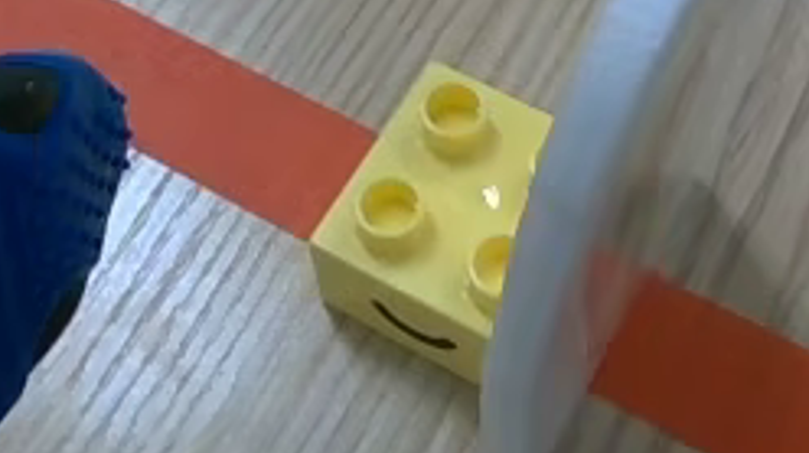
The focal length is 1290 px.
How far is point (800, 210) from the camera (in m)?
0.185
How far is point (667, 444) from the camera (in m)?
0.166
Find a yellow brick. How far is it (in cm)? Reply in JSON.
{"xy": [435, 216], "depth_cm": 16.0}
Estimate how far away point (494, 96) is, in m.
0.170
